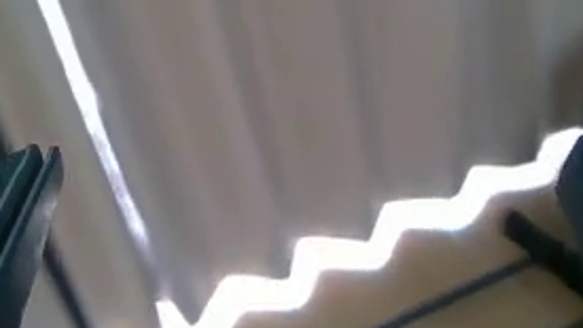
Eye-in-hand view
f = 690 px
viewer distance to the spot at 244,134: 42.6 in
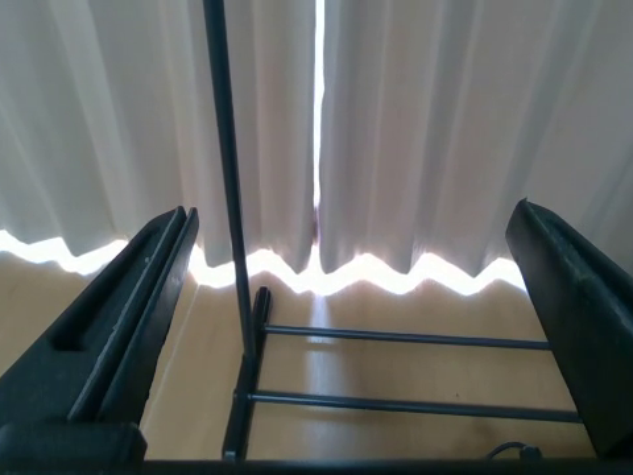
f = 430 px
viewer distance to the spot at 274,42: 30.6 in
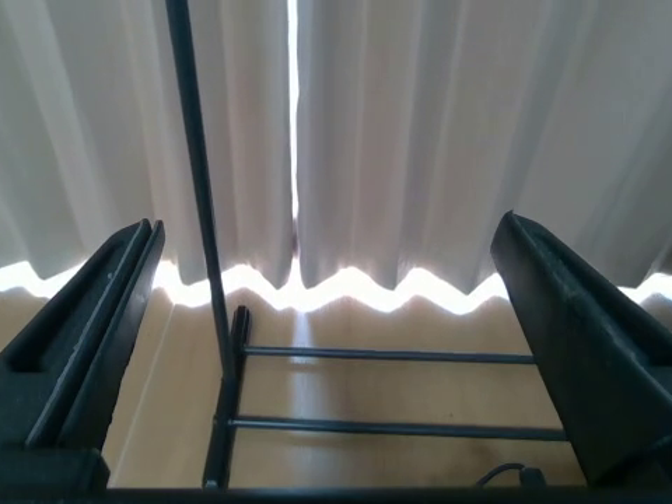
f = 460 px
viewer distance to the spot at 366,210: 38.0 in
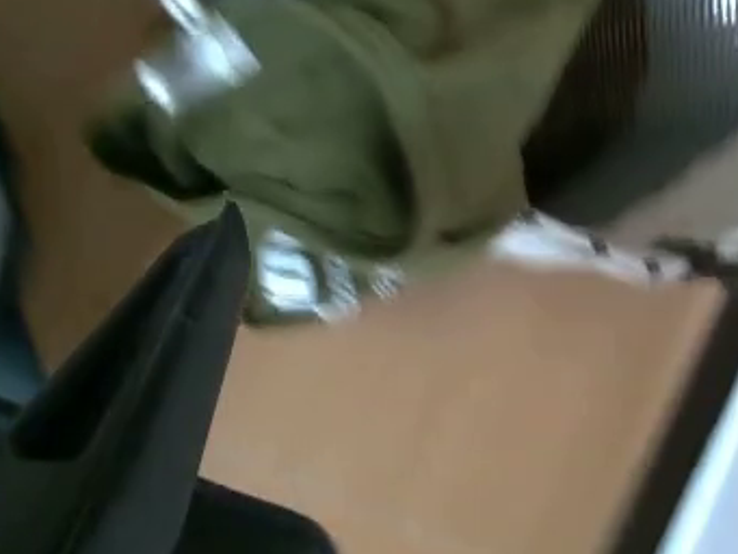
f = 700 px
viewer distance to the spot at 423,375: 29.9 in
